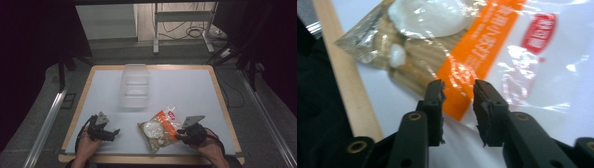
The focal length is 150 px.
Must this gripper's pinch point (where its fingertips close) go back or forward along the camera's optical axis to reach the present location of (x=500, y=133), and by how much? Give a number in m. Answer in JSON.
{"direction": "back", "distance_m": 0.037}

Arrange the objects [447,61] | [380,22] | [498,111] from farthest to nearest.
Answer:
[380,22] → [447,61] → [498,111]

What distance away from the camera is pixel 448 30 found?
0.148 m

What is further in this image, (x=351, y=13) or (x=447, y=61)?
(x=351, y=13)

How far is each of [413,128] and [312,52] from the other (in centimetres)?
39.3

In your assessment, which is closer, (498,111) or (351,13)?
(498,111)

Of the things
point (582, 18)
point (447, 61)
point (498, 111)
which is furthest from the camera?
point (582, 18)

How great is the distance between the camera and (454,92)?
12.1cm

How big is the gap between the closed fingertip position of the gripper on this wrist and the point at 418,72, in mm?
43

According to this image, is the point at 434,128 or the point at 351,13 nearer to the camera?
the point at 434,128

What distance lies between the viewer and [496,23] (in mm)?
150

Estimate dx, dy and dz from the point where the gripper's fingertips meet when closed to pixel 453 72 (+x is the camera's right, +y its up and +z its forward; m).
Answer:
(-0.002, 0.016, 0.020)

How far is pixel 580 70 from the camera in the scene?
152 millimetres

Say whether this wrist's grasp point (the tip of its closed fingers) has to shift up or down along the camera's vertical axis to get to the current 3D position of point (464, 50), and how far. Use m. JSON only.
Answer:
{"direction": "up", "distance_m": 0.037}

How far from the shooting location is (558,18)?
0.177 m

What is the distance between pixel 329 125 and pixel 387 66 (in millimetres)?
137

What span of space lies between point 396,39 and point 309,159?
0.616 feet

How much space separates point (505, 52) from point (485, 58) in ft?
0.072

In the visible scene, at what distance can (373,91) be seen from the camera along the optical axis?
0.510 feet

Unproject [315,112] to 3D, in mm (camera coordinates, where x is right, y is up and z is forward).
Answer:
(-185, -41, 215)

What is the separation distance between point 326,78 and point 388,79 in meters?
0.152

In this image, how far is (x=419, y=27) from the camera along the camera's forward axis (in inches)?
5.87

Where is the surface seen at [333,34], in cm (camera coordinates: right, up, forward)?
(-15.5, 6.9, 21.1)

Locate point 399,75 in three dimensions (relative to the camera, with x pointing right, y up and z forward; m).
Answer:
(-0.043, 0.008, 0.143)

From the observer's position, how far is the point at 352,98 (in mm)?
175

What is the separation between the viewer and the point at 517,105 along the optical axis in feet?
0.461

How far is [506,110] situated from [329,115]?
9.51 inches
